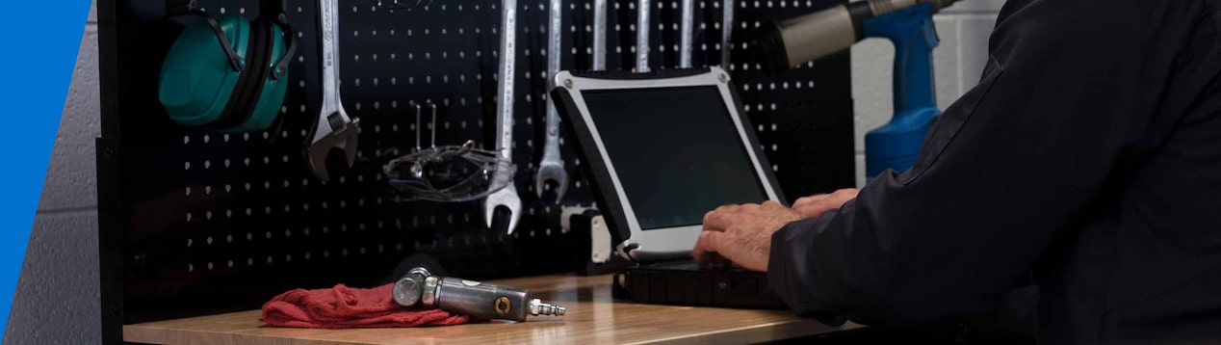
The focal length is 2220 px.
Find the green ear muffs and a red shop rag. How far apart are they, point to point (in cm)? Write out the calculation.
Green ear muffs: pixel (227, 72), depth ≈ 229.0 cm
Red shop rag: pixel (350, 308), depth ≈ 212.0 cm
Difference in the image plane ≈ 27.6 cm
Depth difference = 229.0 − 212.0 = 17.0 cm
Total distance = √(difference in the image plane² + depth difference²) = √(27.6² + 17.0²) = 32.4 cm
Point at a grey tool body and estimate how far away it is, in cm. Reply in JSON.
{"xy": [469, 298], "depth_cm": 213.9}
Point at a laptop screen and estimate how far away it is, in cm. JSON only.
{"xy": [674, 152], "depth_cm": 252.5}
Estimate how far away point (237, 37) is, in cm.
230.7
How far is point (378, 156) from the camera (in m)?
2.520
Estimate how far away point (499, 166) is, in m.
2.566
